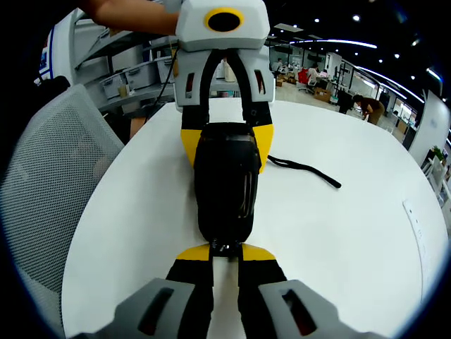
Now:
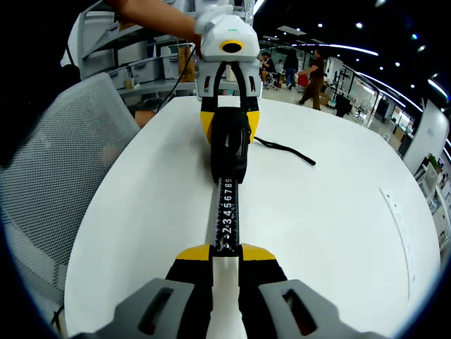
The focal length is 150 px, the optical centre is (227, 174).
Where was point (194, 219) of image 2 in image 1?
hidden
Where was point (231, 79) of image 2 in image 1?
[230, 79]
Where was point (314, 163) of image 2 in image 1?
[339, 185]
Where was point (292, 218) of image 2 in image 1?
[314, 272]
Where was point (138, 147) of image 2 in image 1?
[119, 173]
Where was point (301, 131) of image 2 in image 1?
[316, 139]
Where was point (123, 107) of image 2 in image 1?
[103, 122]
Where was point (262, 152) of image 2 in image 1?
[274, 174]
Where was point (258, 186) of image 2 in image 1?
[272, 231]
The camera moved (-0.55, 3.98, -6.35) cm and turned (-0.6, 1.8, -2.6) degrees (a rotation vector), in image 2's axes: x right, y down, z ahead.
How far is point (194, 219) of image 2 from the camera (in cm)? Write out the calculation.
Match in image 1: hidden, so can't triangulate
Depth by eye ≈ 16.0 cm
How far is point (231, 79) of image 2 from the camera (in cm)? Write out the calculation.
Match in image 1: (230, 79)
Lens distortion: too large to triangulate
Depth by eye ≈ 88.9 cm
